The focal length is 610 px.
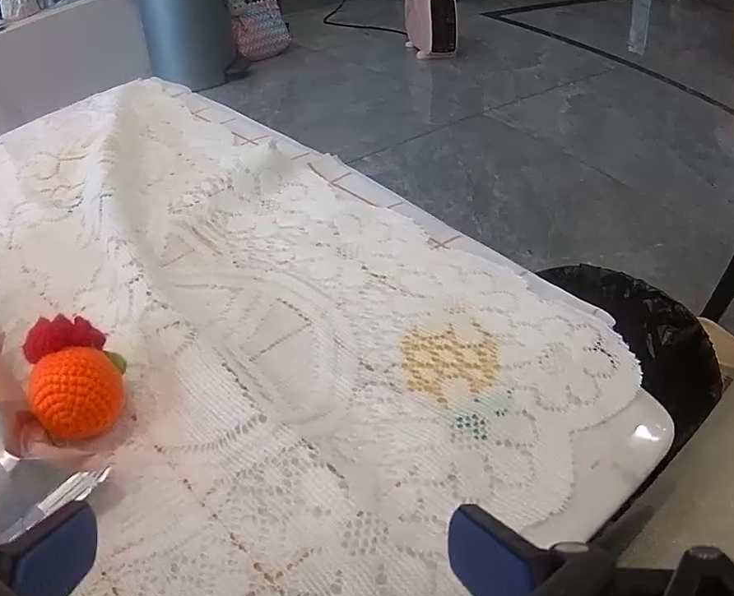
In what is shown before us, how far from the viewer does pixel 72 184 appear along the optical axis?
408 mm

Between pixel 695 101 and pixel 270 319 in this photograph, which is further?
pixel 695 101

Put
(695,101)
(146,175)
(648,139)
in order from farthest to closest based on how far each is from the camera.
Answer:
(695,101) > (648,139) > (146,175)

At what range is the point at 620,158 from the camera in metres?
1.299

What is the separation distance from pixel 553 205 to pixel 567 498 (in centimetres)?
98.6

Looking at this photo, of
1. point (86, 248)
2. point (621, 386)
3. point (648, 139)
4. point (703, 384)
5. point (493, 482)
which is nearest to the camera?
point (493, 482)

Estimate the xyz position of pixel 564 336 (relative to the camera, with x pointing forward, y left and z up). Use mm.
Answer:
(286, -95, -17)

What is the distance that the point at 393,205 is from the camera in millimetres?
380

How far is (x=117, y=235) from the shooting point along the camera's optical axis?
1.026 feet

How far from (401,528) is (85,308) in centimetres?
20.4

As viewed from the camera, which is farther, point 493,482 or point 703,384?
point 703,384

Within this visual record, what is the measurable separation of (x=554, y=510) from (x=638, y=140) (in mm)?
1382

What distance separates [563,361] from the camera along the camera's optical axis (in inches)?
10.81

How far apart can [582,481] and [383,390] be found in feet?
0.304

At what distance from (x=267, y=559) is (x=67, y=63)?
64.74 inches

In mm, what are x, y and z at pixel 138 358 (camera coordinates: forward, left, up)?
(274, 106, -27)

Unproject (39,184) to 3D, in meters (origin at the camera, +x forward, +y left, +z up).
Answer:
(0.411, 0.241, 0.091)

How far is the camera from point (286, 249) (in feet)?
1.114

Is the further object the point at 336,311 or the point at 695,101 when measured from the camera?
the point at 695,101

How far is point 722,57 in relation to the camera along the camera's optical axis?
2075 millimetres

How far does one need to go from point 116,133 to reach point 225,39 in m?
1.277

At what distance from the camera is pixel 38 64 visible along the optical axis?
4.600 feet

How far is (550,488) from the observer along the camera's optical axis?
8.89 inches
